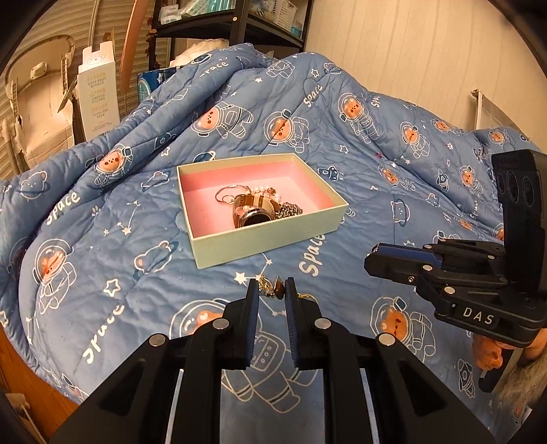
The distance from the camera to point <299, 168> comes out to 338 millimetres.
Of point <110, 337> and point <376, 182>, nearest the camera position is point <110, 337>.
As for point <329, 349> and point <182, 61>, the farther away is point <182, 61>.
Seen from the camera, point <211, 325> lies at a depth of 76 millimetres.
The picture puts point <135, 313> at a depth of 159 millimetres.
